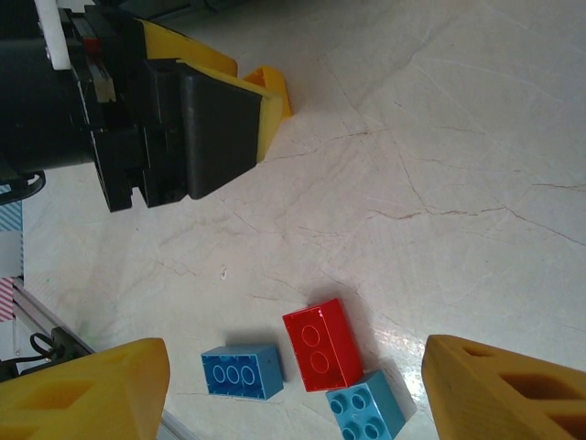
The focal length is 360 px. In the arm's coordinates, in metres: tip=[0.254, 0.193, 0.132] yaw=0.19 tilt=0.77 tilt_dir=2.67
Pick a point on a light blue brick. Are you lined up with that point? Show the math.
Light blue brick: at (366, 403)
Going straight down, the gripper lands at: (433, 282)
Offset right in the picture: about -0.030 m
Offset up in the picture: about -0.067 m
Picture right, in the arm's axes = (cos(yaw), sin(yaw)) = (cos(0.19), sin(0.19)) = (0.982, 0.189)
Picture up, in the arm's axes = (-sin(yaw), cos(yaw)) = (-0.189, 0.982)
Move = offset right * picture right + offset up * picture up = -0.030 * (0.982, 0.189) + (-0.067) * (-0.189, 0.982) = (-0.017, -0.071) m
Goal = tip + move = (0.254, 0.193) + (-0.017, -0.071) = (0.237, 0.122) m
Distance to move = sqrt((-0.017)^2 + (-0.071)^2) = 0.073 m
Lined up (within 0.02 m)? 0.073 >= 0.02, so no
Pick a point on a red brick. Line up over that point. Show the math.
Red brick: at (320, 344)
Going straight down, the gripper lands at: (433, 282)
Offset right in the picture: about -0.059 m
Offset up in the picture: about -0.040 m
Picture right, in the arm's axes = (cos(yaw), sin(yaw)) = (cos(0.19), sin(0.19)) = (0.982, 0.189)
Picture up, in the arm's axes = (-sin(yaw), cos(yaw)) = (-0.189, 0.982)
Move = offset right * picture right + offset up * picture up = -0.059 * (0.982, 0.189) + (-0.040) * (-0.189, 0.982) = (-0.050, -0.050) m
Goal = tip + move = (0.254, 0.193) + (-0.050, -0.050) = (0.204, 0.143) m
Distance to move = sqrt((-0.050)^2 + (-0.050)^2) = 0.071 m
Lined up before the move (within 0.02 m)? 0.071 >= 0.02, so no
